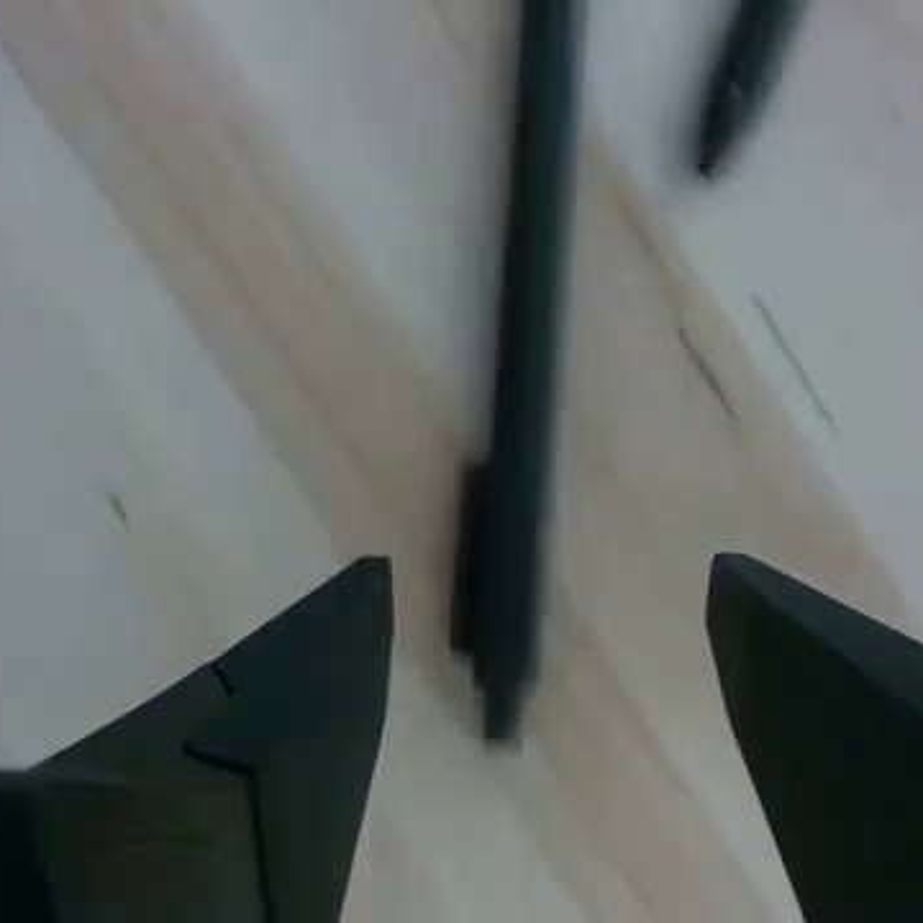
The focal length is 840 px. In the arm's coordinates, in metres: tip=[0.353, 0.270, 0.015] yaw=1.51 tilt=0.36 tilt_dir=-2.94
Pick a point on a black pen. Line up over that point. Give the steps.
Black pen: at (521, 360)
Spot straight below the gripper: (571, 578)
Error right in the picture ~ -0.007 m
Error up in the picture ~ 0.034 m
Picture right, in the arm's axes = (cos(yaw), sin(yaw)) = (cos(1.51), sin(1.51)) = (0.061, 0.998)
Picture up, in the arm's axes = (-sin(yaw), cos(yaw)) = (-0.998, 0.061)
Move = error right * picture right + error up * picture up = -0.007 * (0.061, 0.998) + 0.034 * (-0.998, 0.061) = (-0.034, -0.005) m
Target = tip + move = (0.353, 0.270) + (-0.034, -0.005) = (0.319, 0.265) m
Length of the move = sqrt((-0.034)**2 + (-0.005)**2) = 0.034 m
Lined up before moving (within 0.02 m)? 0.034 >= 0.02, so no
